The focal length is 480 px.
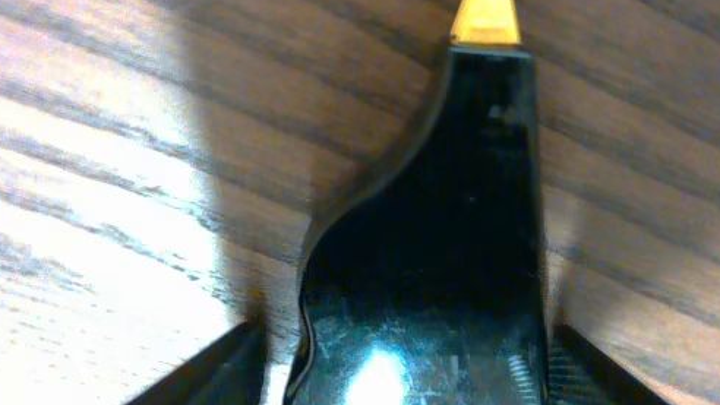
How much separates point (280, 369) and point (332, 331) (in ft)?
0.113

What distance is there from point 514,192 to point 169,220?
6.1cm

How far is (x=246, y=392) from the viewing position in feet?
0.298

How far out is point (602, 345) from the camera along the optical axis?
95 millimetres

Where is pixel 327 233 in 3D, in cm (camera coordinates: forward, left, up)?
(7.0, 0.5, -0.4)

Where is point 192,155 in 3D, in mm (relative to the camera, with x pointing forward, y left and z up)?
(83, 28, 8)

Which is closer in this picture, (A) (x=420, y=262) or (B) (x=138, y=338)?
(A) (x=420, y=262)

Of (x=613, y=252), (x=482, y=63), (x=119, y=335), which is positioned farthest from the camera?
(x=119, y=335)

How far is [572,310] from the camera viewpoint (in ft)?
0.299

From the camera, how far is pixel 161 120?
0.080m

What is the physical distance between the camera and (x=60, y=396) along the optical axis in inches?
4.53

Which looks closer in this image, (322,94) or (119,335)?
(322,94)

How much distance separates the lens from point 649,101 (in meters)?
0.071

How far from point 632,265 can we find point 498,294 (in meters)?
0.033

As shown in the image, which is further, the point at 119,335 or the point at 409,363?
the point at 119,335

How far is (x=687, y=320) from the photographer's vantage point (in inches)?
3.54

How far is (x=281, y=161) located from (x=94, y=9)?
0.035m

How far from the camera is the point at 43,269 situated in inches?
3.84

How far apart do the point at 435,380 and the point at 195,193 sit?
5.2cm

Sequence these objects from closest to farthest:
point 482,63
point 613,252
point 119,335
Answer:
point 482,63 < point 613,252 < point 119,335

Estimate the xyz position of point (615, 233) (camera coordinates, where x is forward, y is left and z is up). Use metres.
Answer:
(0.082, -0.046, -0.006)

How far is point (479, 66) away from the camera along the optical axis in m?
0.058

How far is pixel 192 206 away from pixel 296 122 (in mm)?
26
